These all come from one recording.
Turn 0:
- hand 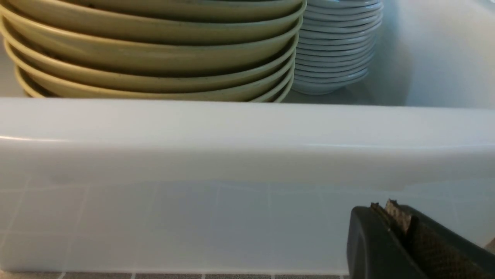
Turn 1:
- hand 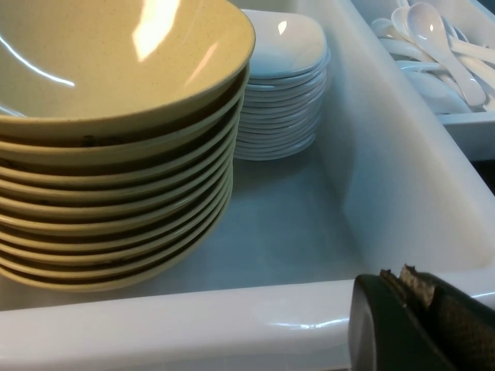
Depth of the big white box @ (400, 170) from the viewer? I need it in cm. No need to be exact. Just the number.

37

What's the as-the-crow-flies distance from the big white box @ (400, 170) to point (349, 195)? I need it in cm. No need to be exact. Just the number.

9

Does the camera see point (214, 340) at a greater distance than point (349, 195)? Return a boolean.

false

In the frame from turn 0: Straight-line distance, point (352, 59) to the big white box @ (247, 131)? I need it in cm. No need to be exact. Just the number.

28

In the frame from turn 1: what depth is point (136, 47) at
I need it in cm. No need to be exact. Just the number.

37

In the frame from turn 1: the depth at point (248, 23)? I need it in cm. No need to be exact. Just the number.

32

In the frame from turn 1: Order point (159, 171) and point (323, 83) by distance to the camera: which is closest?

point (159, 171)

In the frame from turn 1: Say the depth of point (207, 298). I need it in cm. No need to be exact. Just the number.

23

